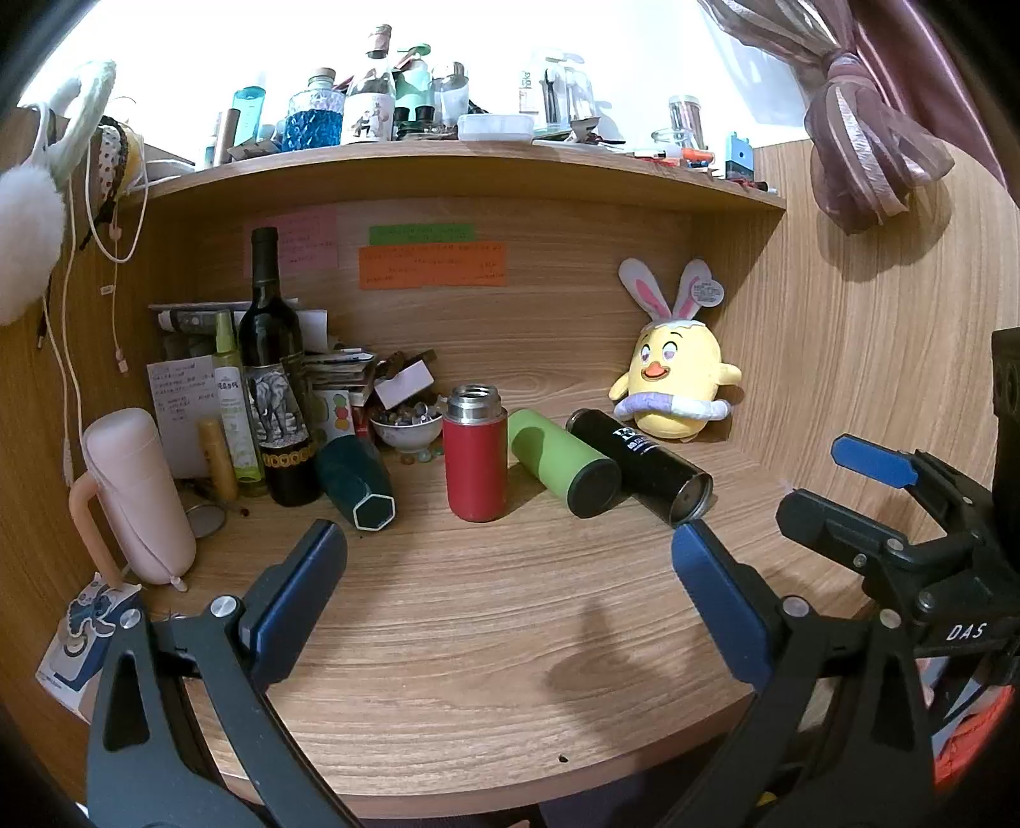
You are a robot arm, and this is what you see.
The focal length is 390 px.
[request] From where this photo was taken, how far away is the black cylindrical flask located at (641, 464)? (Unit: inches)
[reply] About 15.1 in from the camera.
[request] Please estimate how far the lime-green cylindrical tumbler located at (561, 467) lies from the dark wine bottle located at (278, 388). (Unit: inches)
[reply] It comes to 11.5 in.
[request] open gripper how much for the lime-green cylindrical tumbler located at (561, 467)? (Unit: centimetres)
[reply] I'd put it at 6.1 cm.
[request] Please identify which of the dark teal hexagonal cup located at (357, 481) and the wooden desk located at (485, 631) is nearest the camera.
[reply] The wooden desk sits closer.
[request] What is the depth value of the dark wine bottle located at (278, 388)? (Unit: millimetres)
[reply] About 335 mm.
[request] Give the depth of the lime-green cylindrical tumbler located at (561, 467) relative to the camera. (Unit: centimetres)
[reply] It's about 38.4 cm away.
